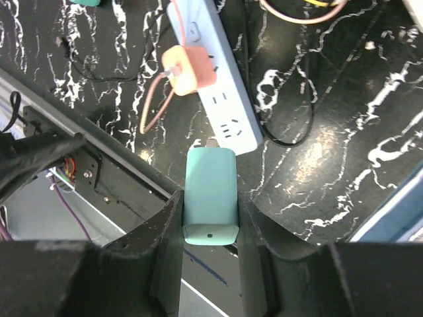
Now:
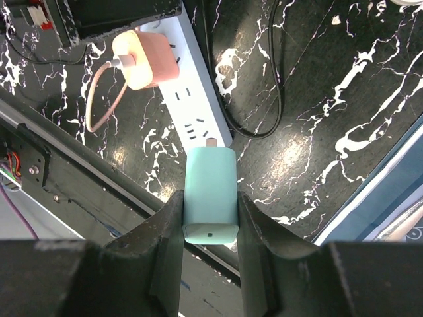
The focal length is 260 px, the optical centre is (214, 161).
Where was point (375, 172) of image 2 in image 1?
[407, 180]
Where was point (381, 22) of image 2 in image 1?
[412, 47]
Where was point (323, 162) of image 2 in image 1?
[356, 170]
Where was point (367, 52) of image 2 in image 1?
[399, 73]
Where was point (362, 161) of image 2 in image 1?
[394, 170]
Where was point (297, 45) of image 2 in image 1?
[334, 67]
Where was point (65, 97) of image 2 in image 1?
[118, 110]
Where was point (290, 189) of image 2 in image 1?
[325, 195]
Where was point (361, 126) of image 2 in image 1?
[394, 138]
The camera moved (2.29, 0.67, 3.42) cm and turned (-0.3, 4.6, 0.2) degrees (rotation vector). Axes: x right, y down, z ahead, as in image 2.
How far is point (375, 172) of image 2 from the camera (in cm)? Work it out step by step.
In image 1: (407, 180)
Lens distortion: small
Without the rotation = (407, 180) rotated by (0.3, -4.6, -0.2) degrees = (376, 177)
Parallax in y = 177 - 172 = 5 px, too small to triangulate
Depth ≈ 22.3 cm
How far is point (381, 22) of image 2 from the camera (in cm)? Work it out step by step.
In image 1: (412, 47)
Lens distortion: small
Without the rotation = (412, 47) rotated by (0.3, -4.6, -0.2) degrees = (381, 51)
Parallax in y = 51 - 22 = 29 px
Pixels from centre = 51 - 161 = -110 px
Depth = (focal length * move down - pixels from centre * move ahead) / parallax = (260 * 0.67 - (-110) * 3.42) / 29 = (174.2 - (-376.2)) / 29 = 550.4 / 29 = 19.0 cm
